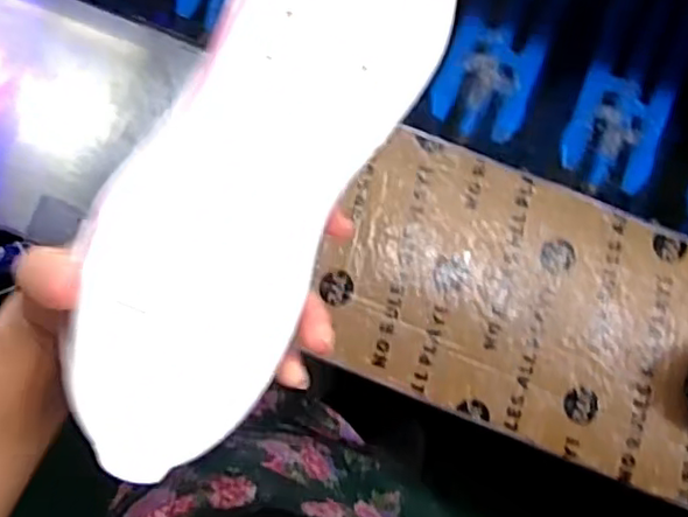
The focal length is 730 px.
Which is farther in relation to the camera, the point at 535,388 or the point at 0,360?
the point at 535,388

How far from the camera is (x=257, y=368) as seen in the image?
0.31 metres

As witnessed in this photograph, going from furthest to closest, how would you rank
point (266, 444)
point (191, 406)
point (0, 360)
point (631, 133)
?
point (631, 133) → point (266, 444) → point (0, 360) → point (191, 406)

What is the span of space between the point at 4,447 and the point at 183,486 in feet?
0.76

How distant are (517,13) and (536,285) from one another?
0.886ft

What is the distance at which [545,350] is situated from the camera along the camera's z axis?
0.67 m

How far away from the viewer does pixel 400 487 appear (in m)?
0.71

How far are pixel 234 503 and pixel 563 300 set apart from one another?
0.34 metres

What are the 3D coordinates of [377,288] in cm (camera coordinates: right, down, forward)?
(3.1, 2.8, 67.3)

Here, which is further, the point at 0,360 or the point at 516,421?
the point at 516,421

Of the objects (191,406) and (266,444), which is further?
(266,444)

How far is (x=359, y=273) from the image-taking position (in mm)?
674

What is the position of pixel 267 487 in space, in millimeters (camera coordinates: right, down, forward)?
(-59, 175, 563)

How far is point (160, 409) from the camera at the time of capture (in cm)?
30.2

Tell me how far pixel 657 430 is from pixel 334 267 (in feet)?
1.07

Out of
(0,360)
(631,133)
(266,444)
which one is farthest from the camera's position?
(631,133)

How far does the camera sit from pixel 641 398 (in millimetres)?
663

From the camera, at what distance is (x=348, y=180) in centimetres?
29.5

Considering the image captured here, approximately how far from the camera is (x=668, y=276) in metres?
0.67

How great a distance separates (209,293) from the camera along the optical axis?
0.30m

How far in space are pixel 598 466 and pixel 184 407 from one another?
47.7 centimetres

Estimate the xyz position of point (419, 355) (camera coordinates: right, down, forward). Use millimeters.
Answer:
(69, 88, 667)

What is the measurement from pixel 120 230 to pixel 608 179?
1.832 ft
